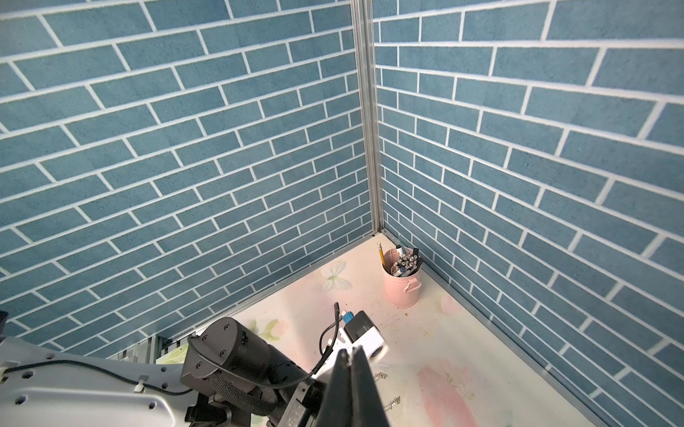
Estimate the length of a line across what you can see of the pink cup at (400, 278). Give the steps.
True size ≈ 7.4 cm
Edge pixels: (384, 278), (416, 278)
Apparent size = 416 - 384 = 32 px
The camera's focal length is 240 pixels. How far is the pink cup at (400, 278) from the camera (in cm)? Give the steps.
Depth = focal length · true size / apparent size = 240 · 7.4 / 32 = 55.5 cm
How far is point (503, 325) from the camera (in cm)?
54.0
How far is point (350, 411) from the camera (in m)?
0.067
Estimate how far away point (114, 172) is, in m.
0.447
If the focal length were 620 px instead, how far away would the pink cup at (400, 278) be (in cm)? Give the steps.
Depth = focal length · true size / apparent size = 620 · 7.4 / 32 = 143.4 cm
